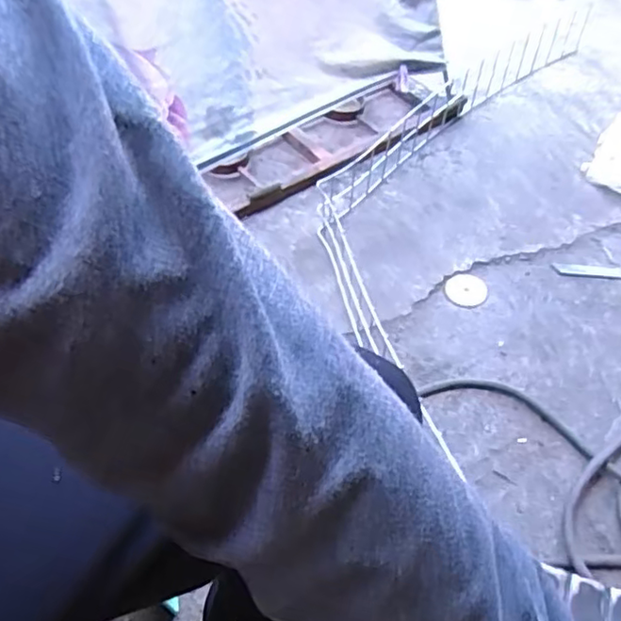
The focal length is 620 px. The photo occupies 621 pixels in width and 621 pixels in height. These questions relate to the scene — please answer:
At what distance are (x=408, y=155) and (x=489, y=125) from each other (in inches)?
8.94

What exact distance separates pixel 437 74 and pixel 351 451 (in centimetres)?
131.4

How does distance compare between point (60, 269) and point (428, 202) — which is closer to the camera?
point (60, 269)

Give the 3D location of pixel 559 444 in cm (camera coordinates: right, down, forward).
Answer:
(36.4, 19.6, 88.8)

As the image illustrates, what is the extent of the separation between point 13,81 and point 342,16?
1.246m

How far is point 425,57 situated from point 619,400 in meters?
0.802

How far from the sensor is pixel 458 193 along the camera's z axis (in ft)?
4.115

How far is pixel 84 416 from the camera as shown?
0.498 ft

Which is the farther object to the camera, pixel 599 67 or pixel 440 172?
pixel 599 67

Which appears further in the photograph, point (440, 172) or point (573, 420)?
point (440, 172)

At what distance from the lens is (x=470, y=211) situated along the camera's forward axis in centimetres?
122.1

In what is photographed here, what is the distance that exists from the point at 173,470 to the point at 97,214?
7.1cm

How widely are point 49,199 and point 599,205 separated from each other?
128.1 centimetres

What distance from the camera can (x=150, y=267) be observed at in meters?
0.148

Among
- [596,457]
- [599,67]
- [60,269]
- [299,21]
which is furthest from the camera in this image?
[599,67]

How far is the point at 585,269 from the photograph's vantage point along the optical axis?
113.0cm

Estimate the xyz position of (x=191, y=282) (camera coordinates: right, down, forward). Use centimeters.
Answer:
(-2.9, -0.7, 15.6)

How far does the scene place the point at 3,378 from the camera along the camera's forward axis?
142mm

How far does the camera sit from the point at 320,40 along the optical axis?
1.253 meters

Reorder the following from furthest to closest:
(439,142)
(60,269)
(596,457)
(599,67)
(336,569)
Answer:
1. (599,67)
2. (439,142)
3. (596,457)
4. (336,569)
5. (60,269)

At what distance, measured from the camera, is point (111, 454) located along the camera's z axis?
164mm

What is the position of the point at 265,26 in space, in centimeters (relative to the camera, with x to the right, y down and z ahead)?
(-8.1, -51.3, 119.7)

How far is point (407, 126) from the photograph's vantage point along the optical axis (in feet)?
4.270
